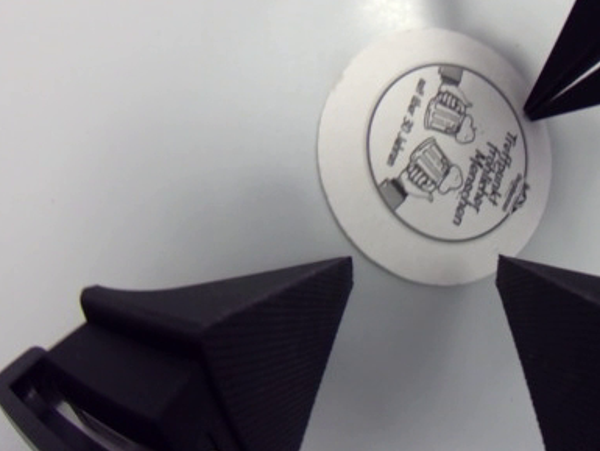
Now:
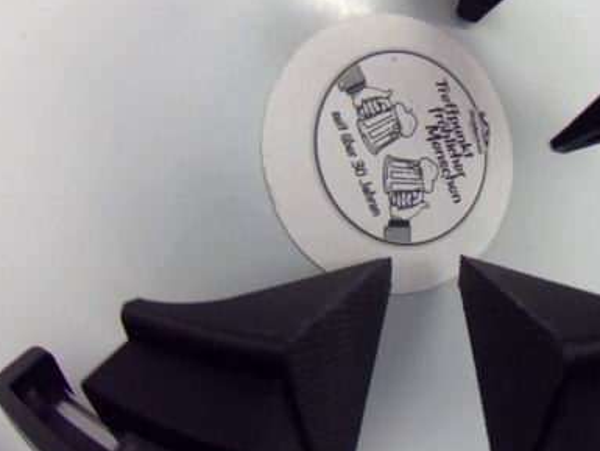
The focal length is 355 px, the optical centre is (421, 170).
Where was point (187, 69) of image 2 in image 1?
out of view
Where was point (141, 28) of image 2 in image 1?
out of view
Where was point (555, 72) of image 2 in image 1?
out of view
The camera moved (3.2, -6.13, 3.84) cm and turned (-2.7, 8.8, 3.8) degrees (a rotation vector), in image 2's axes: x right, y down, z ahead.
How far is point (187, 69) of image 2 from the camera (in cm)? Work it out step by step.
Same point in image 1: out of view, so can't triangulate
Depth ≈ 8.8 cm
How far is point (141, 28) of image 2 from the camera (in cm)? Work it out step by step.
Same point in image 1: out of view, so can't triangulate
Depth ≈ 7.9 cm
